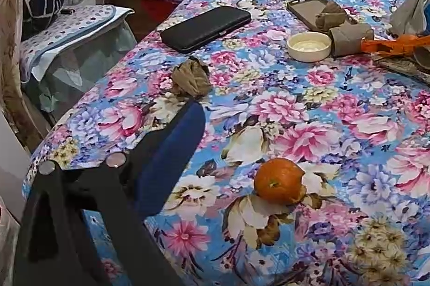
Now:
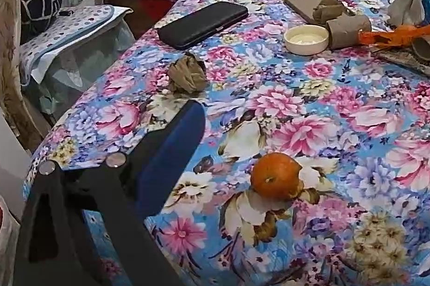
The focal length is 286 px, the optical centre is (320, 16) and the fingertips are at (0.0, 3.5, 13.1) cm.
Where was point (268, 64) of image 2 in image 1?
[271, 70]
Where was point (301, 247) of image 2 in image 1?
[304, 250]
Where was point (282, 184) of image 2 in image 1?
[285, 189]
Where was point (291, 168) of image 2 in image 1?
[294, 174]
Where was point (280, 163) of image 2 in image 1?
[283, 168]
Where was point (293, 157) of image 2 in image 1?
[296, 163]
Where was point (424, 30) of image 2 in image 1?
[426, 40]
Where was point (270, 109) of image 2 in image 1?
[273, 115]
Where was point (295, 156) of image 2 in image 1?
[298, 161]
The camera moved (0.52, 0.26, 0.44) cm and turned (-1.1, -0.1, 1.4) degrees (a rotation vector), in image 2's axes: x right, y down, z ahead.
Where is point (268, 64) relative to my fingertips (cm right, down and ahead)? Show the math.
In image 1: (271, 70)
Lens distortion: small
Corrected for the turn = (271, 70) rotated by (1.1, 0.1, -1.4) degrees = (273, 65)
Disparity in x = 273 - 268 = 5 px, too small to triangulate
Estimated depth ≈ 34.8 cm
Right of the camera ≈ -6.5 cm
Down from the camera ≈ 5.9 cm
Offset = (right, down, depth) - fingertips = (-6.5, 5.9, 34.8) - (0.0, 3.5, 13.1) = (-6.5, 2.4, 21.7) cm
Between the fingers? no
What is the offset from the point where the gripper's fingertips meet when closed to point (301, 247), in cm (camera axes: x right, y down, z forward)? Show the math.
In image 1: (304, 250)
Lens distortion: too large to triangulate
Estimated depth ≈ 13.8 cm
Right of the camera ≈ -1.2 cm
Down from the camera ≈ 14.7 cm
Offset = (right, down, depth) - fingertips = (-1.2, 14.7, 13.8) - (0.0, 3.5, 13.1) = (-1.2, 11.2, 0.7) cm
Between the fingers? no
